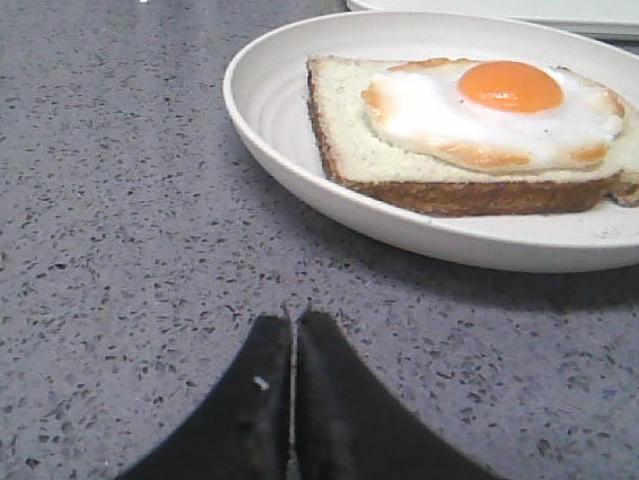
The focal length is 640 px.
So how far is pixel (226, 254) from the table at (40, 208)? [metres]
0.069
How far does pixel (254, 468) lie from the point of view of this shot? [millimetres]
70
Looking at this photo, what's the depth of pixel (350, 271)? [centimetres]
20.9
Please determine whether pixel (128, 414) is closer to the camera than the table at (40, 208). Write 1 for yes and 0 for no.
1
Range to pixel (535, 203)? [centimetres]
23.4
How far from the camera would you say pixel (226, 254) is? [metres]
0.209
